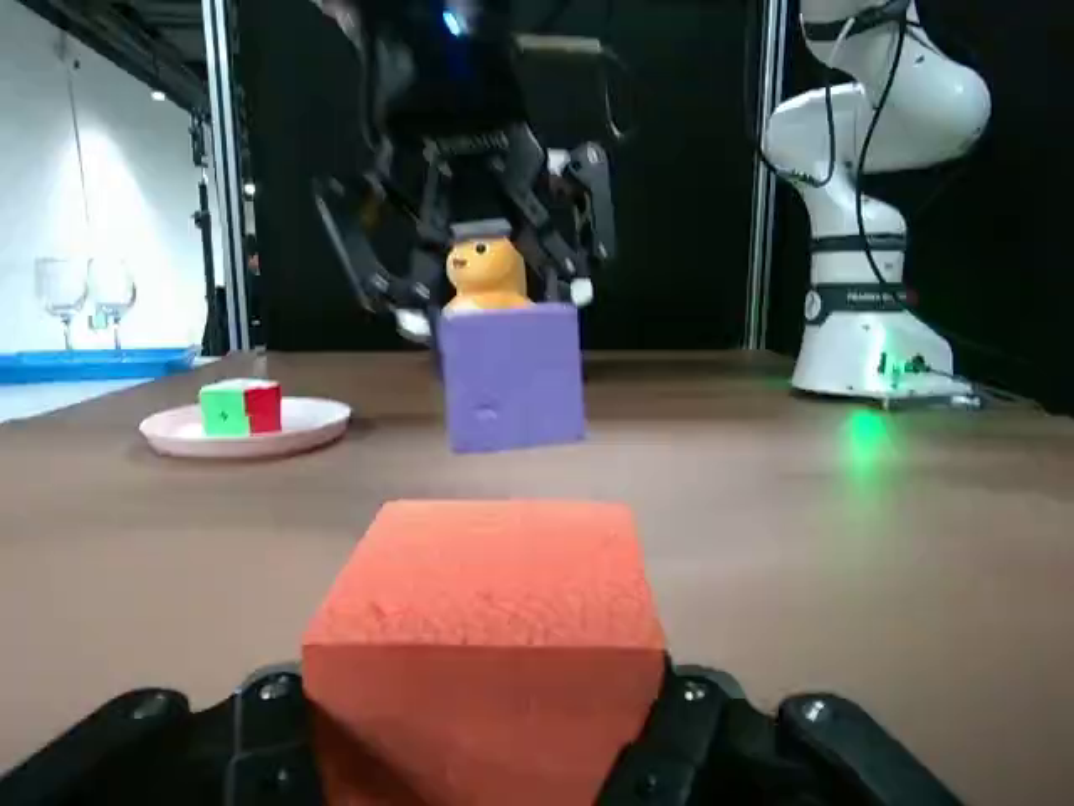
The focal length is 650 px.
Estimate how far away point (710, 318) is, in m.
1.50
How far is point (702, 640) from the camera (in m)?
0.27
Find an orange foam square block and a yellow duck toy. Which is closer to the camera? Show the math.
Orange foam square block: pixel (482, 645), depth: about 9.9 cm
Yellow duck toy: pixel (487, 267), depth: about 94.4 cm
Depths: 9.9 < 94.4
Answer: orange foam square block
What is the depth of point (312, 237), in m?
1.39
